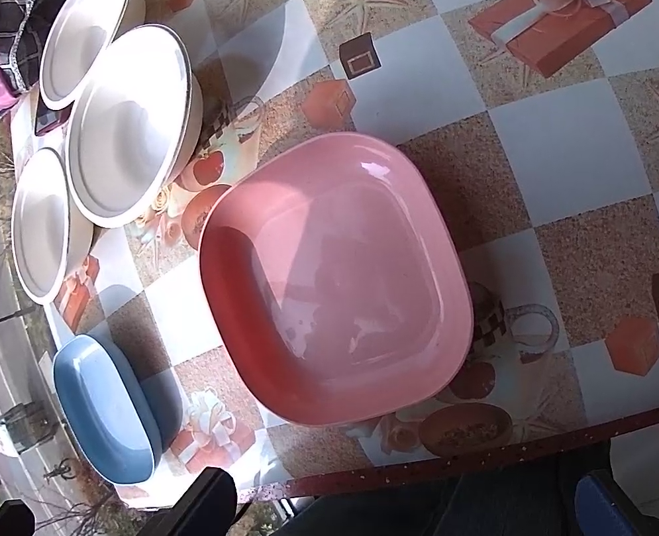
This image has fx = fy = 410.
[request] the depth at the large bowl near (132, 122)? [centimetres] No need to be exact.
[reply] 29 centimetres
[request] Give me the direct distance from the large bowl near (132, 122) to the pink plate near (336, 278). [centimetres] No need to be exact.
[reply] 22 centimetres
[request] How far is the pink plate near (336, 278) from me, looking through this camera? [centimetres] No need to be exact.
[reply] 23 centimetres
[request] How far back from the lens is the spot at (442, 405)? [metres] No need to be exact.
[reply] 0.21 metres
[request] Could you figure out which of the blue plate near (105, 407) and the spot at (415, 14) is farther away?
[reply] the blue plate near (105, 407)
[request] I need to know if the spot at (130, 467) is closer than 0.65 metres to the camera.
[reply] yes
